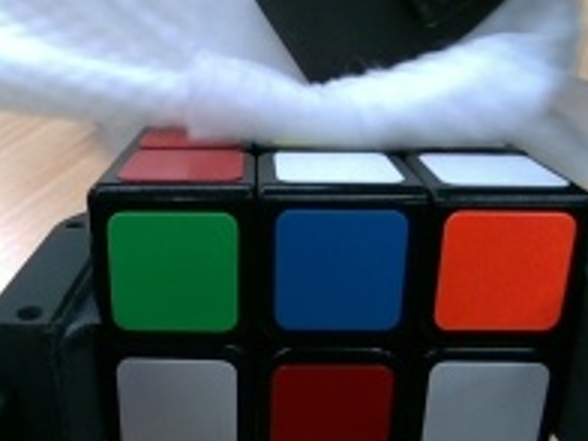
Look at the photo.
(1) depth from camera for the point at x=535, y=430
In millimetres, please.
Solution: Around 83 millimetres.
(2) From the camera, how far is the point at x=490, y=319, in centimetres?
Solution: Around 8.0 centimetres.
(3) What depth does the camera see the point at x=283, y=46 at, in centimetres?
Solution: Around 10.4 centimetres.
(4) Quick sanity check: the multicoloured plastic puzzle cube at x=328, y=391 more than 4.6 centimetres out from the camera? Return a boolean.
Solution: True
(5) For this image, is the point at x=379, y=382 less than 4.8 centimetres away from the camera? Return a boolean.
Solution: False
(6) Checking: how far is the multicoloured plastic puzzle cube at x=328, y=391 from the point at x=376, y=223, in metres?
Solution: Around 0.022 metres.
